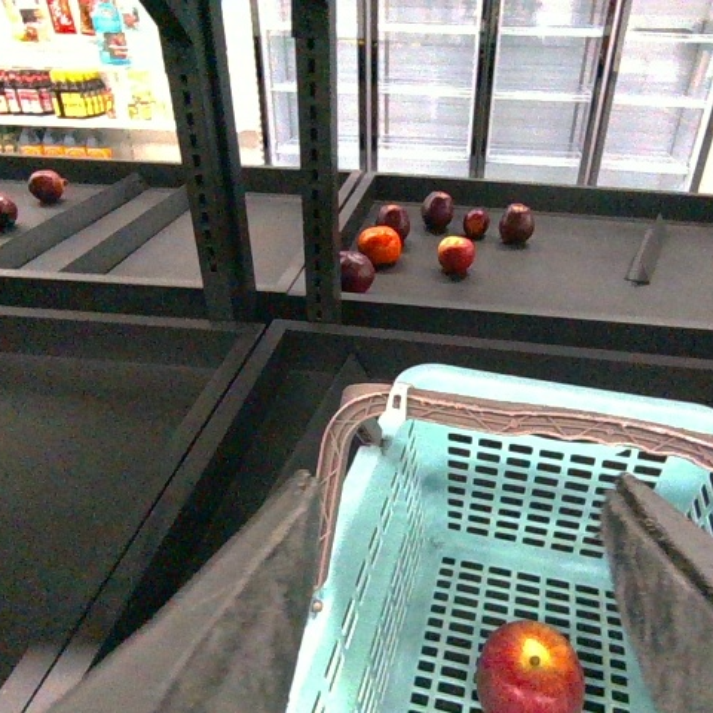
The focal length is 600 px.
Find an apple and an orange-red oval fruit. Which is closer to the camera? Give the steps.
Apple: at (528, 669), depth ≈ 41.9 cm
Orange-red oval fruit: at (379, 241), depth ≈ 118.1 cm
Depths: 41.9 < 118.1
Closer to the camera: apple
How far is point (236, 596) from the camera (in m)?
0.07
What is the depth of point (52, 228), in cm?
130.6
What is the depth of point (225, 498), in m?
0.64
